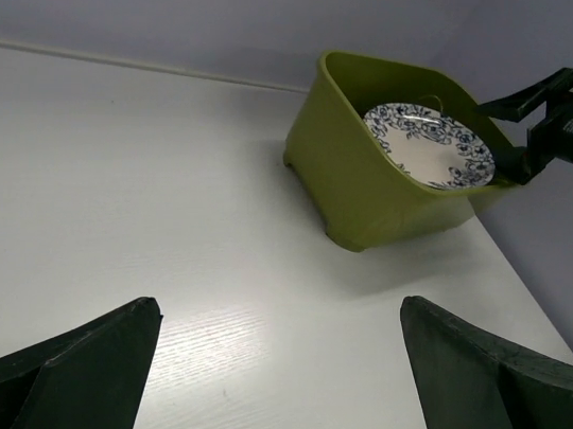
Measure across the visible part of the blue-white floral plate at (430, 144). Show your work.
Actual size ~ 21.5 cm
Opposite edges: (365, 114), (491, 177)
Size in the image = sqrt((491 - 365)**2 + (177 - 114)**2) = 141 px
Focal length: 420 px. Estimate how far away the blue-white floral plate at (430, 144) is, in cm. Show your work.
Distance from the camera = focal length * actual size / size in the image = 420 * 21.5 / 141 = 64.0 cm
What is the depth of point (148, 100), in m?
0.595
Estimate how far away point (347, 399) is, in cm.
47.6
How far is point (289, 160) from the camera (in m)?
0.650
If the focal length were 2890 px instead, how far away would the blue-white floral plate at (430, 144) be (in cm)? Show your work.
Distance from the camera = focal length * actual size / size in the image = 2890 * 21.5 / 141 = 440.7 cm
